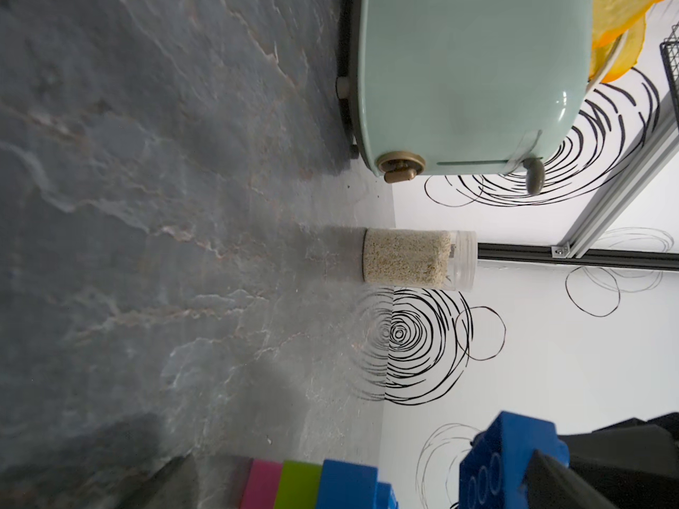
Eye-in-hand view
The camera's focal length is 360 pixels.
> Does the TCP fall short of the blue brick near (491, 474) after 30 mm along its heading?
no
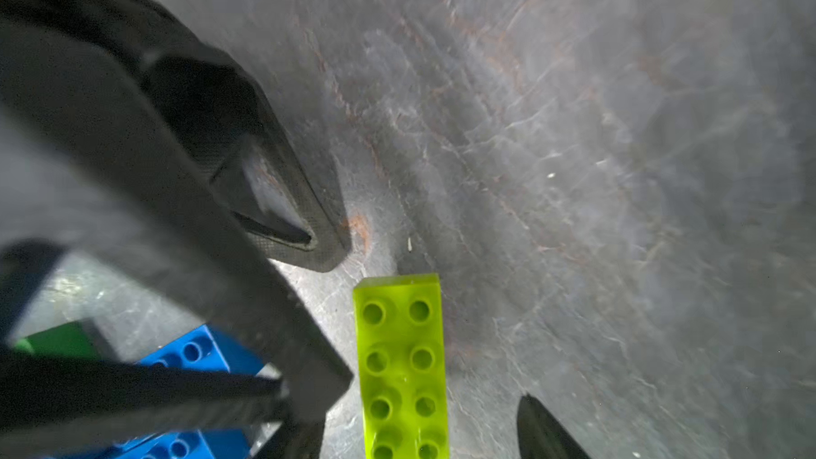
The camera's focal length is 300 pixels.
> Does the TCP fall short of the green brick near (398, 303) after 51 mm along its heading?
no
